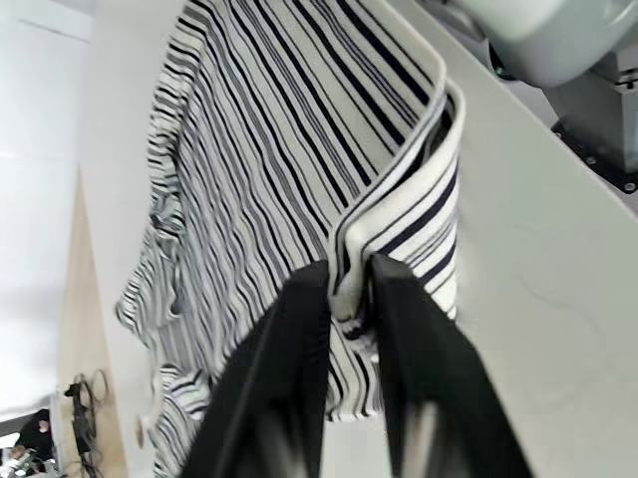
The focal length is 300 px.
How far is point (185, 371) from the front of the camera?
29.5cm

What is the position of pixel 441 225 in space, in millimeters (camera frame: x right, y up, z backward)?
(36, 9, -98)

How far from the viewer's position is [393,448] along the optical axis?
6.1 centimetres

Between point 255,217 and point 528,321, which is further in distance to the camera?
point 255,217

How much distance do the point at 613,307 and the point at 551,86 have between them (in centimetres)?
12.9

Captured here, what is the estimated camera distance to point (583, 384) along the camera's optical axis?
8.7 cm

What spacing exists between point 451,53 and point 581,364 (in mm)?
113

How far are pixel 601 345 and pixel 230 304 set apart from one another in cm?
19.9

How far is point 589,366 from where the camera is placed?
0.284 ft

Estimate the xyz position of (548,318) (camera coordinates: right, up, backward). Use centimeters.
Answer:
(6.7, -2.0, -9.3)

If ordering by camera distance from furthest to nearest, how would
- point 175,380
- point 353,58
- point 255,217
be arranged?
point 175,380, point 255,217, point 353,58

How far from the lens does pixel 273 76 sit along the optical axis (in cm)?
16.6

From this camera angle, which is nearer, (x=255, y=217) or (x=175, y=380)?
(x=255, y=217)

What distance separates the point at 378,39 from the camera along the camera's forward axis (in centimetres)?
11.2

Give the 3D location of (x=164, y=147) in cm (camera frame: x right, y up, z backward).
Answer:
(-16.4, 10.5, -29.8)

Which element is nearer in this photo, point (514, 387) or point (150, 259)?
point (514, 387)

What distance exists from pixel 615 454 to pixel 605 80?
270 mm

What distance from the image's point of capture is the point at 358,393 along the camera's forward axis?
13.2cm

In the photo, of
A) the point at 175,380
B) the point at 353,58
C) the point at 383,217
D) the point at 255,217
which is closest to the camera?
the point at 383,217

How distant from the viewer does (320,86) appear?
0.137 m

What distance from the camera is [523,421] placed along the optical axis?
0.319 feet

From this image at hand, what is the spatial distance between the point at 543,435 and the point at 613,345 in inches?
1.39

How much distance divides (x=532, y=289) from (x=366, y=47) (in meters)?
0.106
